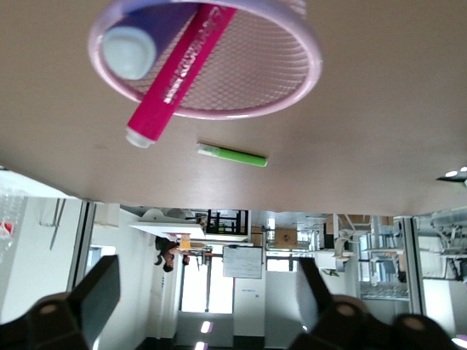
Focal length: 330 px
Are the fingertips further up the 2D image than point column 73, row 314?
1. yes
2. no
1.
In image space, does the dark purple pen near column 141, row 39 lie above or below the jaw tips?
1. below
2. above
2.
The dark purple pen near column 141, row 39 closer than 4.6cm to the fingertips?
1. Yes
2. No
2.
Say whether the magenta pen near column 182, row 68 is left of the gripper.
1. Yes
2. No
1.
